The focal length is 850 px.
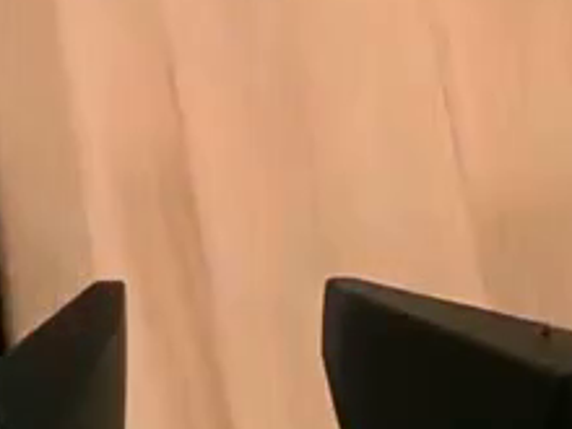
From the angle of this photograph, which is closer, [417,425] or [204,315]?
[417,425]

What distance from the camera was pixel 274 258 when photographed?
30.5 cm

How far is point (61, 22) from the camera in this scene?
0.331 m

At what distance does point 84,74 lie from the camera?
32.8 cm

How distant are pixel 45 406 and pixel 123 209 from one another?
258 millimetres

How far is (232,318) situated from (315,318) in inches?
1.22

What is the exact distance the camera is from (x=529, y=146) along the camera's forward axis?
0.919 ft

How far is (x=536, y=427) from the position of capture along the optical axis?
0.222 ft

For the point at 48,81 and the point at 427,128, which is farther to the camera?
the point at 48,81

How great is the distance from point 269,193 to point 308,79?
0.140ft

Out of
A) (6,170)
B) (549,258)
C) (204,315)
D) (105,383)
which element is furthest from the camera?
(6,170)

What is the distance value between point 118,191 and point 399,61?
0.116 m

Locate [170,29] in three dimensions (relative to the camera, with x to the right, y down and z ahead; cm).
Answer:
(-4.5, -7.0, 31.6)

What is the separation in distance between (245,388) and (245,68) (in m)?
0.116

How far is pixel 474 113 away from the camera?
11.20 inches

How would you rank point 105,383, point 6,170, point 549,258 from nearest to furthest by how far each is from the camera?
point 105,383, point 549,258, point 6,170

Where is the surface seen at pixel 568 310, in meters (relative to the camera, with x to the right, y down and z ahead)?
(0.085, 0.029, 0.278)

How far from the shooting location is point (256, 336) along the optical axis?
307mm

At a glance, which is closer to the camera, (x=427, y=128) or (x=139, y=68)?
(x=427, y=128)

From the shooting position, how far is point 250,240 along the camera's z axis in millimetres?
307

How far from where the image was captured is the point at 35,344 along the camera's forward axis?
82 millimetres

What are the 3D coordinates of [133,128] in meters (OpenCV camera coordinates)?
(-0.059, -0.033, 0.321)

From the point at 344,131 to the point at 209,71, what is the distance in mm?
56
